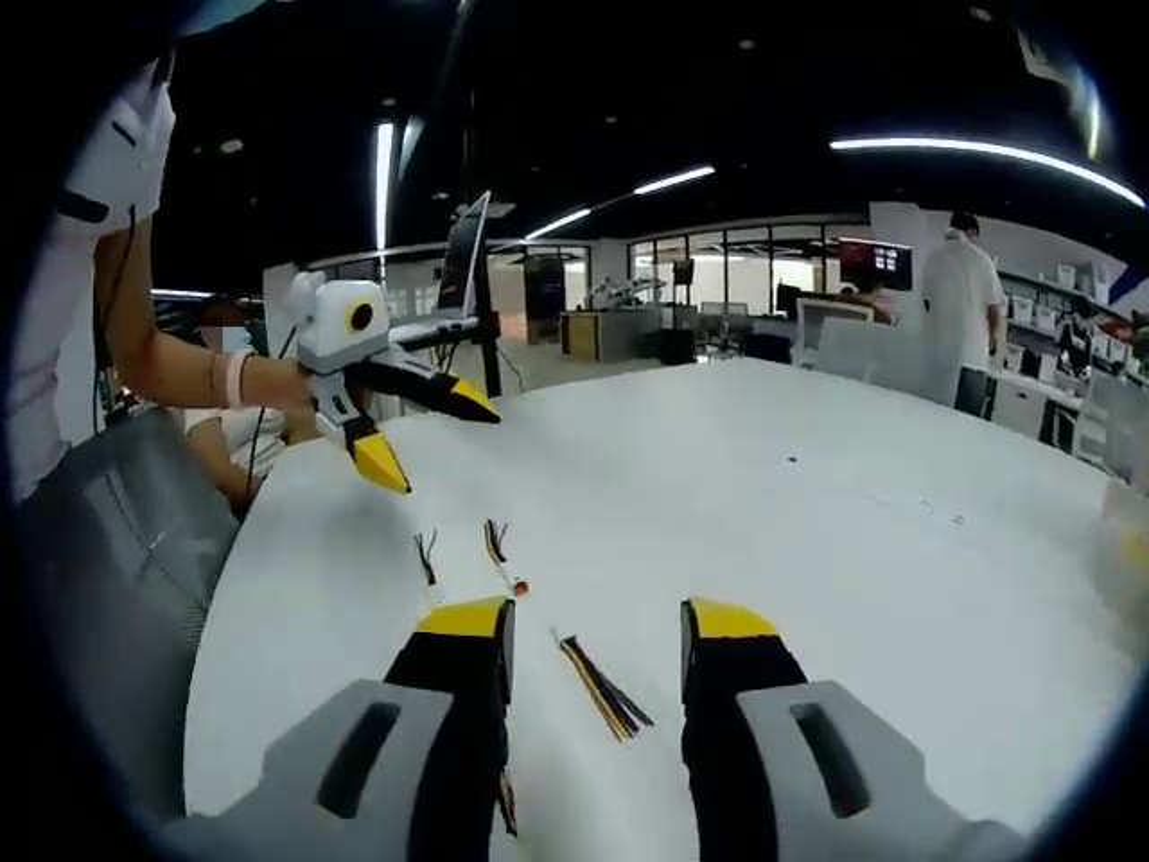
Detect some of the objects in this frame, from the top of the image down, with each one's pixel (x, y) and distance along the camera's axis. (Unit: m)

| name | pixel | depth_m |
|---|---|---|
| black monitor | [464, 248] | 0.668 |
| black monitor | [864, 263] | 2.256 |
| black monitor | [787, 297] | 4.363 |
| gray chair | [846, 347] | 0.868 |
| black yellow wire bundle | [494, 534] | 0.289 |
| black yellow wire bundle | [623, 717] | 0.141 |

